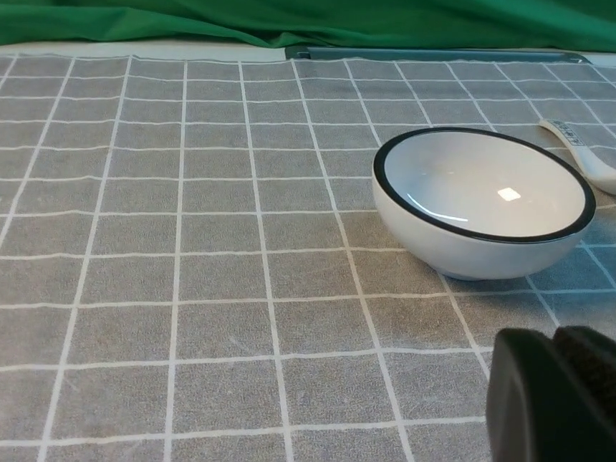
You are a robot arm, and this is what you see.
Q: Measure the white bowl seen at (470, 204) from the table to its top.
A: 5.3 cm
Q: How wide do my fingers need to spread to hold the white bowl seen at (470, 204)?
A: 11.2 cm
